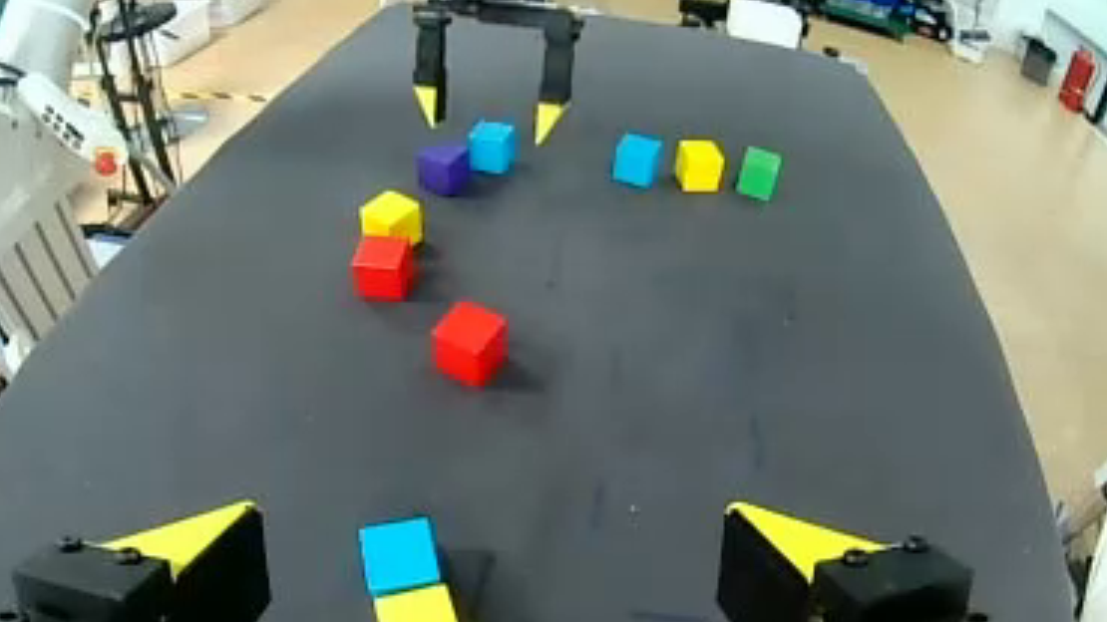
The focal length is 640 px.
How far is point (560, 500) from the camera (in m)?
0.30
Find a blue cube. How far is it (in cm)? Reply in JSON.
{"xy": [399, 551], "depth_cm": 24.4}
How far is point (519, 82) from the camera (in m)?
0.64
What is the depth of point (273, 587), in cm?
25.5
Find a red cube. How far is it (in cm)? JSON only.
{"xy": [474, 336], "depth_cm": 33.6}
